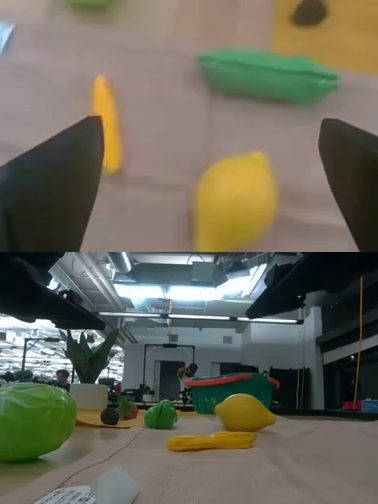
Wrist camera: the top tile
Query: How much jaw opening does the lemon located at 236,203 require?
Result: 1.7 inches
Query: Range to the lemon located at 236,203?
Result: 7.5 inches
